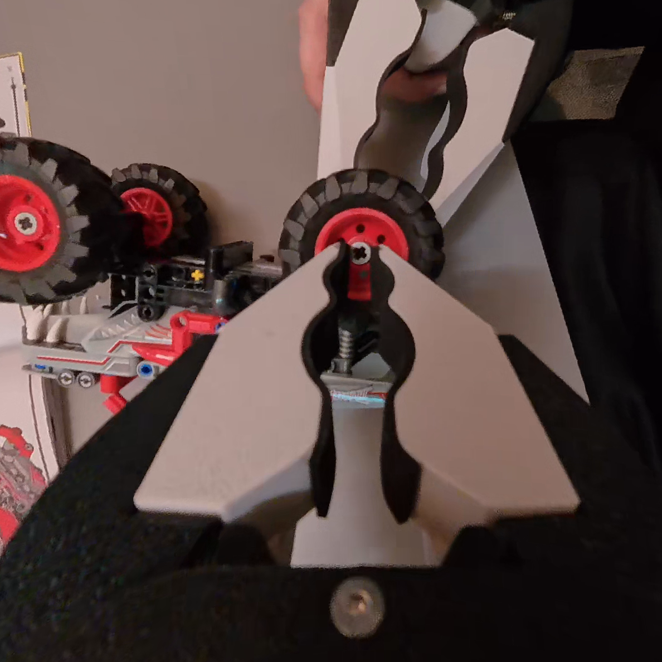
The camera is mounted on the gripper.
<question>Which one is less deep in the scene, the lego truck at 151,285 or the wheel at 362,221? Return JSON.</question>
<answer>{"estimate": "wheel"}</answer>
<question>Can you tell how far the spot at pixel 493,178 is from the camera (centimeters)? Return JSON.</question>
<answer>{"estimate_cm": 26.2}</answer>
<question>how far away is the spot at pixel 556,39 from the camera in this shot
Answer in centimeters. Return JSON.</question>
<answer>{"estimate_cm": 16.5}</answer>
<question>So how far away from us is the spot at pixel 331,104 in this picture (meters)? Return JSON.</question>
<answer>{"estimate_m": 0.165}</answer>
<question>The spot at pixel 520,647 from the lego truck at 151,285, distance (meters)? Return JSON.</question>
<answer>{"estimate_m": 0.171}</answer>
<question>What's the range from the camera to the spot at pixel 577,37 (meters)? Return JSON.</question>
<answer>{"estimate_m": 0.305}</answer>
